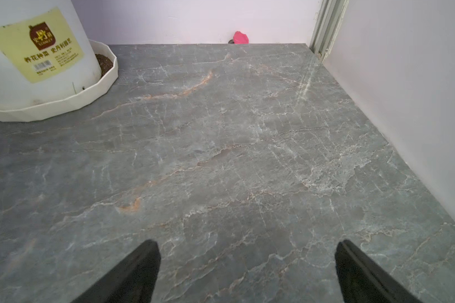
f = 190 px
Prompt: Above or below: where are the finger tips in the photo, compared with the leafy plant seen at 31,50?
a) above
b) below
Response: b)

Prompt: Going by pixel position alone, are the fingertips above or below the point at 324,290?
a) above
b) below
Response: a)

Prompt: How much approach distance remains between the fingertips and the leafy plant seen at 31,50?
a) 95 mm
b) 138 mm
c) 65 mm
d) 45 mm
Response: b)

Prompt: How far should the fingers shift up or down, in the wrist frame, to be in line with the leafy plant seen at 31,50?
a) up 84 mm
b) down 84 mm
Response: a)

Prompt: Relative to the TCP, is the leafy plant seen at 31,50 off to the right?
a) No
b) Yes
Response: a)

